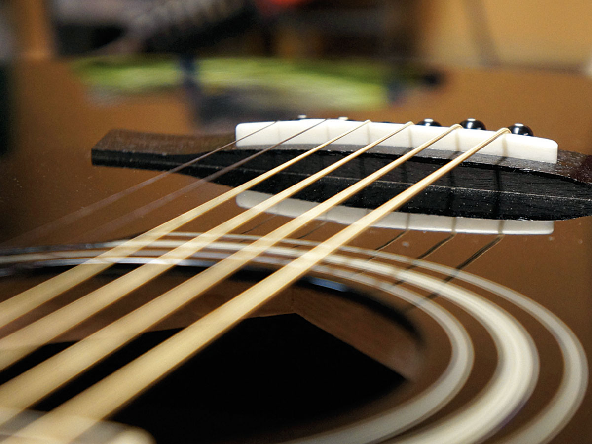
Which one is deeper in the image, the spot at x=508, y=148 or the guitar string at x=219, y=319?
The spot at x=508, y=148
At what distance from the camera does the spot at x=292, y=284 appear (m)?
0.194 meters
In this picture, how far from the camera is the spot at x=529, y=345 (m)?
0.183 meters
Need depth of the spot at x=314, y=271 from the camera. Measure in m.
0.197 meters
